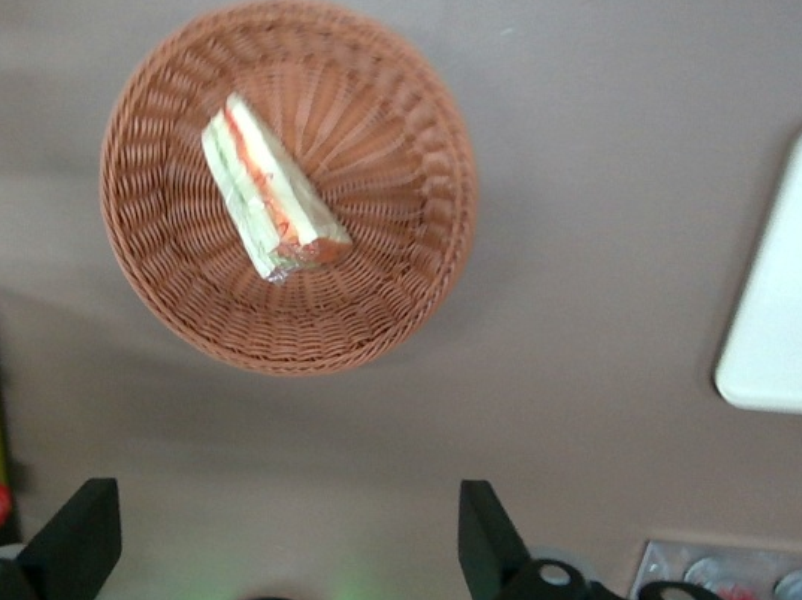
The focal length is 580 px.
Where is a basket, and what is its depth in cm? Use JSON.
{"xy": [378, 297], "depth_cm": 51.3}
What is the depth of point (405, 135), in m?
0.467
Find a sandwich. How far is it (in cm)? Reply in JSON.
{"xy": [271, 206], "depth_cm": 39.8}
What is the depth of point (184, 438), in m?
0.602
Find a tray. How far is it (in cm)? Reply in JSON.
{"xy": [774, 326], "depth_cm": 52.3}
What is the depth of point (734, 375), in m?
0.542
